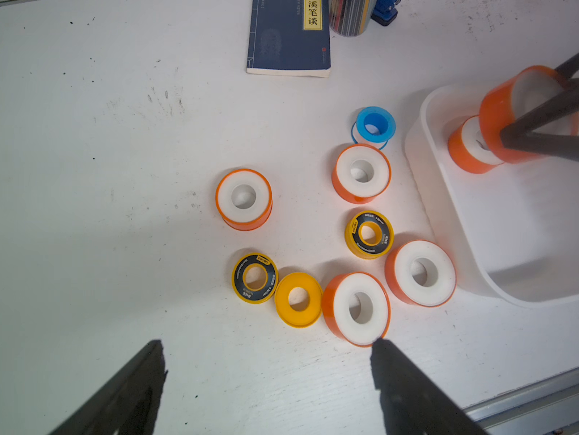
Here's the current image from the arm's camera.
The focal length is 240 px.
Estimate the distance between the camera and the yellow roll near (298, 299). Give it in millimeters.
Approximately 294 millimetres.
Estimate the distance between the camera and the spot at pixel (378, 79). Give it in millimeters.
Approximately 387 millimetres.
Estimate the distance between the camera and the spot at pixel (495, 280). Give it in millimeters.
Approximately 314 millimetres.
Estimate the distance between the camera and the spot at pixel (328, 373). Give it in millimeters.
Approximately 276 millimetres.
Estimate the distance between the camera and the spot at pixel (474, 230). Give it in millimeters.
Approximately 328 millimetres.
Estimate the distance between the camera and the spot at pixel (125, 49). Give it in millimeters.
Approximately 373 millimetres.
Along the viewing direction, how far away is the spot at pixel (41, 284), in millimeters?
Approximately 277 millimetres.
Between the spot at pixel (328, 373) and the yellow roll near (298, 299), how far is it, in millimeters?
Approximately 80 millimetres.
